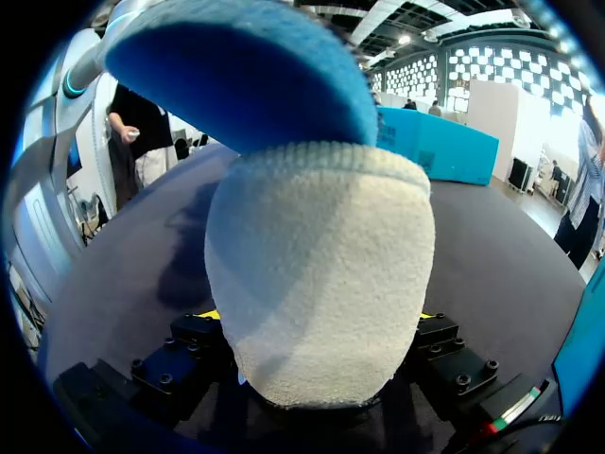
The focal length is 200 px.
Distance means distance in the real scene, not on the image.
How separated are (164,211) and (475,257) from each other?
0.456 metres

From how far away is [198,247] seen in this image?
19.4 cm

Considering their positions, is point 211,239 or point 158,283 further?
point 158,283

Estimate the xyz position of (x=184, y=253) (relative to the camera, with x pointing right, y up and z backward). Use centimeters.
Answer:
(-14.5, -2.3, -18.6)

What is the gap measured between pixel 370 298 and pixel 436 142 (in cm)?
40.7

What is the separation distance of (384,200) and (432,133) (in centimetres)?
38.7

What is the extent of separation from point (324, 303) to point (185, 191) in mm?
392

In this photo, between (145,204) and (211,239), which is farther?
(145,204)

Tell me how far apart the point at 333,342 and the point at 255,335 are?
2.3 cm

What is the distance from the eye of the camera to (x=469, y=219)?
245mm

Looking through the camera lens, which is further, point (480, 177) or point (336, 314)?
point (480, 177)

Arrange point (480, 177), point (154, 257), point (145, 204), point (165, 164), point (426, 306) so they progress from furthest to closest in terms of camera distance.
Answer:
point (165, 164), point (480, 177), point (145, 204), point (154, 257), point (426, 306)

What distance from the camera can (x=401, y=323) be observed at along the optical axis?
5.4 cm

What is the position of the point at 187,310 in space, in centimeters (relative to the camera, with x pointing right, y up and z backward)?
(-10.4, -6.4, -12.9)

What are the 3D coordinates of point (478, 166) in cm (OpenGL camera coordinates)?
(40.9, 16.5, -35.4)

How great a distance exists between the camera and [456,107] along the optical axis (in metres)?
3.801

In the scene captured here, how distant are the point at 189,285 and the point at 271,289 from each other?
0.148 meters

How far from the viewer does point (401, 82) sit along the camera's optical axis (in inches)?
186.66

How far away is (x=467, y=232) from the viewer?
0.218 meters

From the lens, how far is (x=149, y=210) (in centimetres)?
27.2

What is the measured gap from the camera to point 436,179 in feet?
1.216

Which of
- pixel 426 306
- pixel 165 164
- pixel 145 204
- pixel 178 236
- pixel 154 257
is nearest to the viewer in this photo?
pixel 426 306

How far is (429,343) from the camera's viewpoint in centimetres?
6.3
